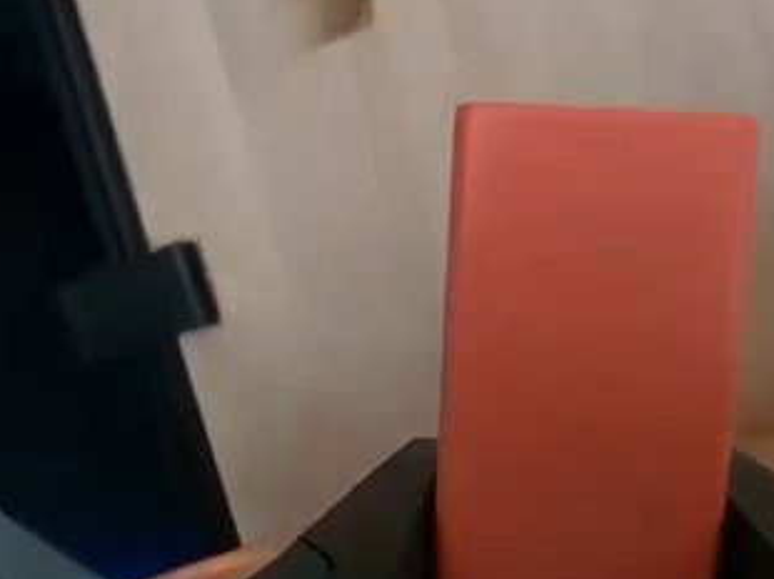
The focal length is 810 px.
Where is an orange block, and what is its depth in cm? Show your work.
Pixel: (602, 225)
Edges: (442, 396), (731, 411)
Apparent span = √((731 − 442)² + (411 − 396)²) = 289 px
Real span ≈ 2.9 cm
Distance = focal length × real span ÷ apparent span = 810 × 2.9 ÷ 289 = 8.1 cm
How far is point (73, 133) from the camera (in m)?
0.235
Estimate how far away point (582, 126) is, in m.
0.079
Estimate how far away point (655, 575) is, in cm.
8.2
